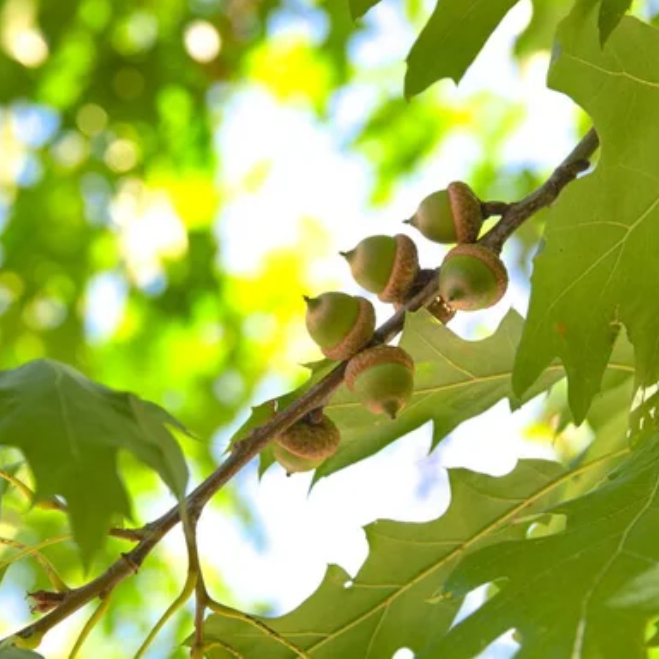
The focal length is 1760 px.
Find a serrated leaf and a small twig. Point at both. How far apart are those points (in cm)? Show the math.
Serrated leaf: at (436, 388), depth: about 47.9 cm
Small twig: at (309, 399), depth: about 43.5 cm
Offset across the image: about 3.6 cm
Depth offset = 47.9 - 43.5 = 4.4 cm
Total distance = sqrt(offset across the image^2 + depth offset^2) = sqrt(3.6^2 + 4.4^2) = 5.7 cm
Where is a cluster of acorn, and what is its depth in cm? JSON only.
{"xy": [392, 285], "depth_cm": 46.4}
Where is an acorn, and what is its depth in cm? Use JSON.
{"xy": [383, 265], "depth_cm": 46.1}
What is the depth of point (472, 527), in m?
0.462
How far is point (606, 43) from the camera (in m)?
0.427
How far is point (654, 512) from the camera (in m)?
0.386
